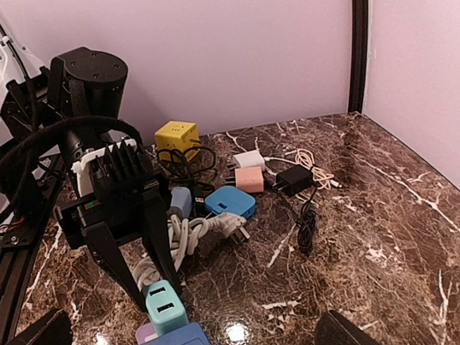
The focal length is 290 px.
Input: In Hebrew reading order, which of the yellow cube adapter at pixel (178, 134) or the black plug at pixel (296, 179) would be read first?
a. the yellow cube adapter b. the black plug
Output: b.
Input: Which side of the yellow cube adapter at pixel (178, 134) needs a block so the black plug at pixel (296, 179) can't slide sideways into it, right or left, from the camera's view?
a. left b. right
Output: b.
